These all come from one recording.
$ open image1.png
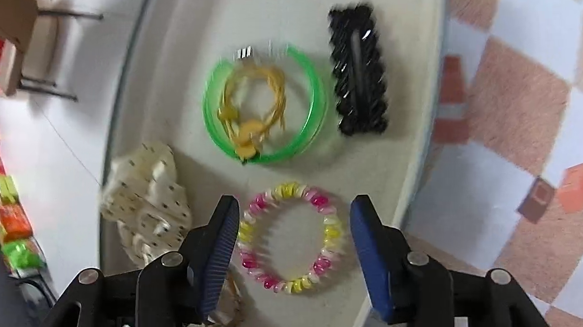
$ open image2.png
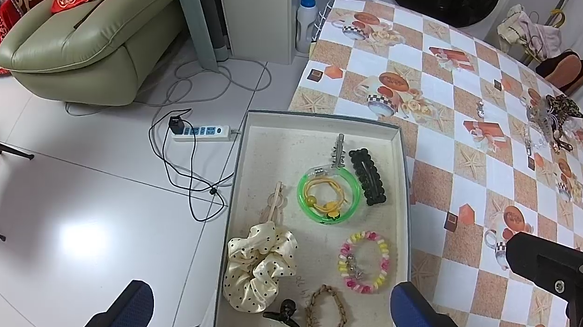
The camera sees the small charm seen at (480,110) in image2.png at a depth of 39 centimetres.
